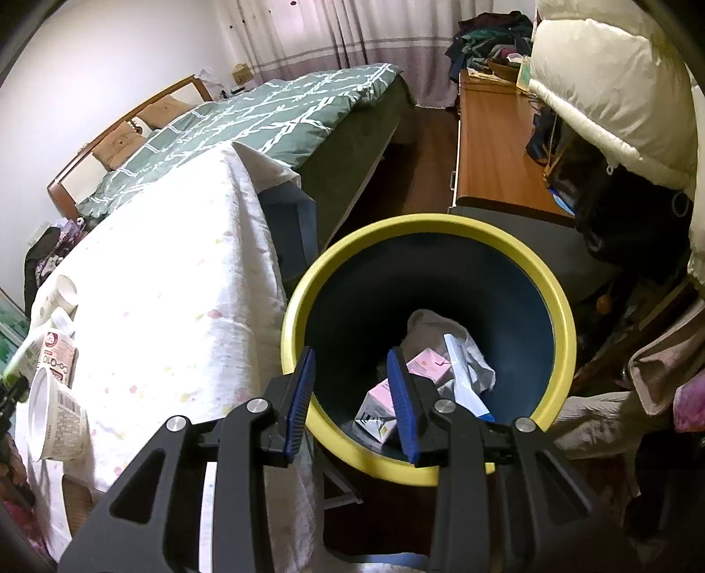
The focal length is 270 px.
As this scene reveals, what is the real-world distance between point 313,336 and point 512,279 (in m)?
0.195

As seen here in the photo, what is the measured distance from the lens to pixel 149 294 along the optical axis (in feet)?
0.658

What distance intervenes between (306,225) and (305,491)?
18.32 inches

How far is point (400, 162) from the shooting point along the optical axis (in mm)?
1718

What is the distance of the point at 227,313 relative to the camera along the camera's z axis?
0.573ft

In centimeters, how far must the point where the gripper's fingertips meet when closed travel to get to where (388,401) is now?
11.8

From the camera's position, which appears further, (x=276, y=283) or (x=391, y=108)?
(x=391, y=108)

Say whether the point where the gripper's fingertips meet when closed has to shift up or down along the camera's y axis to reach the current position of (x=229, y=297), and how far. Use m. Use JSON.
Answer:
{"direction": "up", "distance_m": 0.030}

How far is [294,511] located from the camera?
4.90 inches

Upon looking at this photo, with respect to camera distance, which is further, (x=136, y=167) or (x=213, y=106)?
(x=213, y=106)

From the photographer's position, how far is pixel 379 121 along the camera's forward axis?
1.199 meters

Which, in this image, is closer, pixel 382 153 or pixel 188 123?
pixel 382 153

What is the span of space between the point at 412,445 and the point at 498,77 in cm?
173.9

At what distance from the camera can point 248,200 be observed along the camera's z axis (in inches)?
12.23

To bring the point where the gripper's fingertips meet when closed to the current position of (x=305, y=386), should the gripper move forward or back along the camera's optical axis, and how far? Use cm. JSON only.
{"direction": "back", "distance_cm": 3.2}

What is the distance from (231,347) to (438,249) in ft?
0.702

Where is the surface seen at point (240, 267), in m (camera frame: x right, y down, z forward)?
(-0.090, -0.018, 0.210)

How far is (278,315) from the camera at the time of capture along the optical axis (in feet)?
0.838

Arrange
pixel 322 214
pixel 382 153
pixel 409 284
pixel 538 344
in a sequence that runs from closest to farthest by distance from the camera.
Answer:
pixel 538 344
pixel 409 284
pixel 322 214
pixel 382 153

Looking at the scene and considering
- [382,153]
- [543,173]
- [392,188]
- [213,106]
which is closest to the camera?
[543,173]

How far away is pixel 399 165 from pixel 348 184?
0.875 m

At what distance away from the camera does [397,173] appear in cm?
163.8

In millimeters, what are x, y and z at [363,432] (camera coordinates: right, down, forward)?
(12, 130, 221)

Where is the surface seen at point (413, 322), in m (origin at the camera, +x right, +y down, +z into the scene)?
(0.081, 0.044, 0.338)

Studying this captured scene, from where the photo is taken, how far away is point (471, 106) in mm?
750

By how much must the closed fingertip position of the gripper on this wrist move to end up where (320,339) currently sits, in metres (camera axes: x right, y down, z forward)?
(-0.028, 0.009, 0.110)

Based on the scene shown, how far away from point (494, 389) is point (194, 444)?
29.6 centimetres
